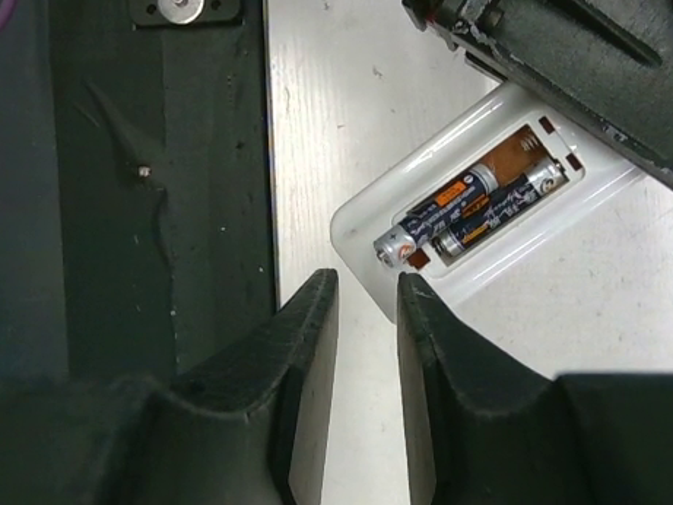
Along the camera's viewing axis, the point at [358, 476] is 366 mm out.
The image puts the dark base plate seen at [132, 156] at a depth of 361 mm.
The image puts the white remote control seen at [394, 209] at a depth of 182 mm.
